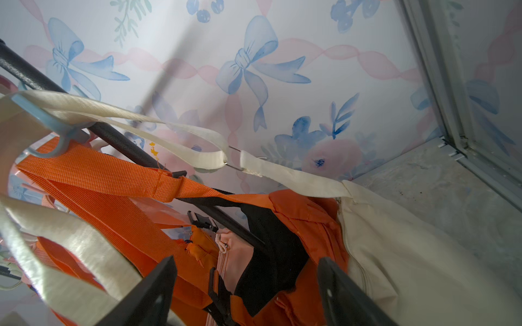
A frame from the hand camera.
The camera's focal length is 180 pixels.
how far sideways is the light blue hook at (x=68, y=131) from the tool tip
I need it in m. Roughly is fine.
0.17 m to the left.
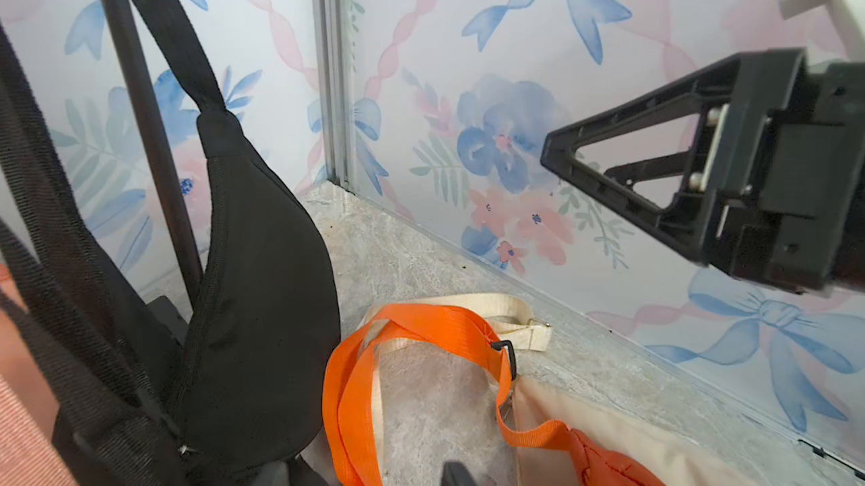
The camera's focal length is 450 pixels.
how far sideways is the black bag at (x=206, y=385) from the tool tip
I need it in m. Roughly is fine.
0.13 m to the left.
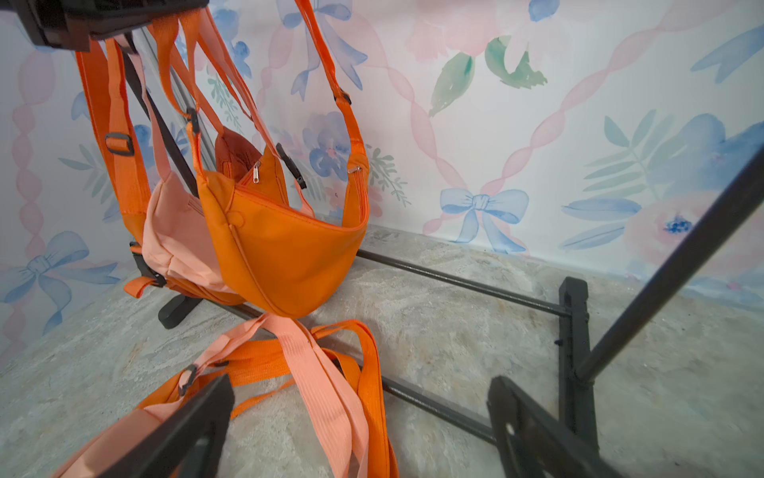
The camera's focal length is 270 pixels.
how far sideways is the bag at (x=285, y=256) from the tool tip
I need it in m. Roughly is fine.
0.09 m to the left.
